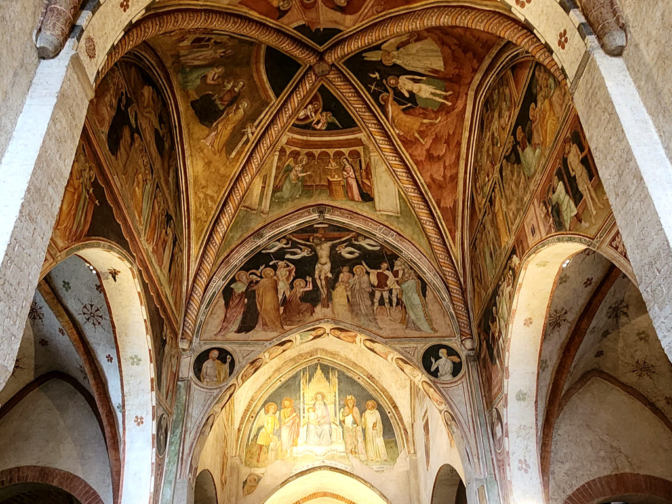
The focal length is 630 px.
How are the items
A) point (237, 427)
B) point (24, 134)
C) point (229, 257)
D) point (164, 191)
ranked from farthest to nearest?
1. point (237, 427)
2. point (229, 257)
3. point (164, 191)
4. point (24, 134)

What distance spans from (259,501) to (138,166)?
897 centimetres

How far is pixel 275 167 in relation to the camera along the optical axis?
32.0 ft

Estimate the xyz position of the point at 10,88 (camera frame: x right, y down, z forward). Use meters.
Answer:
(-1.93, -0.96, 3.81)

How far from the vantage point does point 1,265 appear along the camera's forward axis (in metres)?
3.17

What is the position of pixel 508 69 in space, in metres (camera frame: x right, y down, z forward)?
(2.02, -2.12, 7.60)

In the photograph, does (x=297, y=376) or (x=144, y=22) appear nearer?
(x=144, y=22)

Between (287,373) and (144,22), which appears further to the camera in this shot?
(287,373)

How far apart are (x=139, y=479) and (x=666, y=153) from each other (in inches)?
271

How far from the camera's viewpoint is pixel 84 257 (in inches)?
272

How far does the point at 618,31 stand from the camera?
4.26m

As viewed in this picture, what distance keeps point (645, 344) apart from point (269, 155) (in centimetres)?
619

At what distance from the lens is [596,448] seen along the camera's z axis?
914 centimetres

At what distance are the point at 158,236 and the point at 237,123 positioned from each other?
6.66 feet

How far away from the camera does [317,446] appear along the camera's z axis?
1390 centimetres

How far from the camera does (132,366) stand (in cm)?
788

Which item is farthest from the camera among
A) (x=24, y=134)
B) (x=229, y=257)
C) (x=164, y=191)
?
(x=229, y=257)

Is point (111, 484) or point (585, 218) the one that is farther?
point (111, 484)

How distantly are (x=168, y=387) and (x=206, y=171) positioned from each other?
123 inches

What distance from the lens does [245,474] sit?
13.7 metres

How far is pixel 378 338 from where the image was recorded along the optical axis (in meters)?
9.72

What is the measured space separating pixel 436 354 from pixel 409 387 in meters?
4.19

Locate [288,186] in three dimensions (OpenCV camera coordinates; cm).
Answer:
(-75, -100, 997)
